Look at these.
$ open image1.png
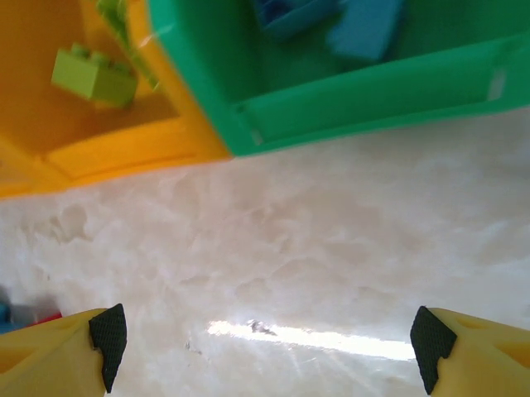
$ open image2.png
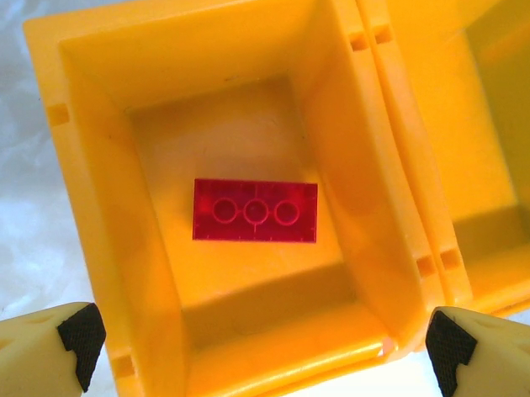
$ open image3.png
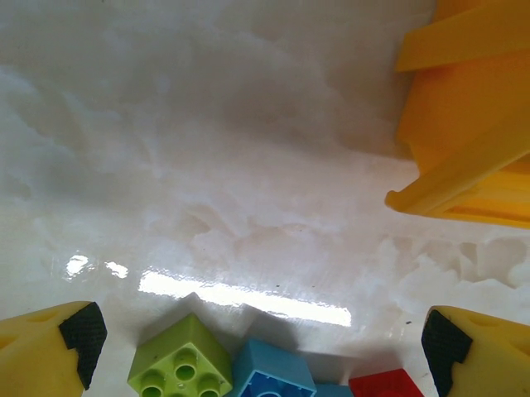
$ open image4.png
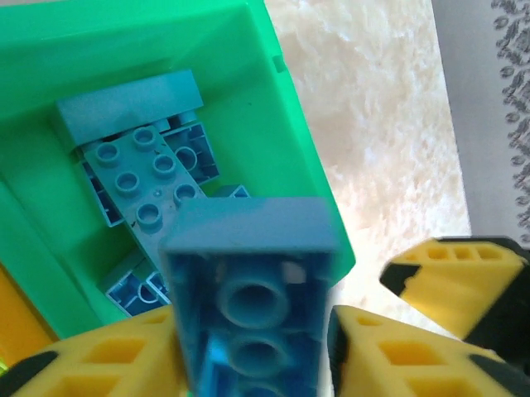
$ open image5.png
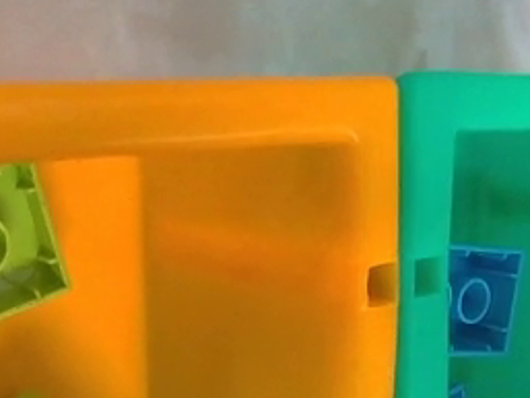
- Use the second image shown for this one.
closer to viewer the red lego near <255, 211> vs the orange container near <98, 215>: The orange container.
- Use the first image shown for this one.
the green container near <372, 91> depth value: 11.9 centimetres.
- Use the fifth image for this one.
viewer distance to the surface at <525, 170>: 25.7 centimetres.
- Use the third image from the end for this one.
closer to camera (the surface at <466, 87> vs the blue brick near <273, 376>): The surface at <466, 87>.
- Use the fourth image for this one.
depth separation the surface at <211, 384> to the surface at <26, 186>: 6.8 centimetres.
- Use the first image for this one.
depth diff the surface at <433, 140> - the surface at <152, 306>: -7.1 centimetres.
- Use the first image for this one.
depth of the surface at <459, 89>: 11.3 centimetres.
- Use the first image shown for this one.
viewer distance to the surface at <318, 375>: 18.2 centimetres.
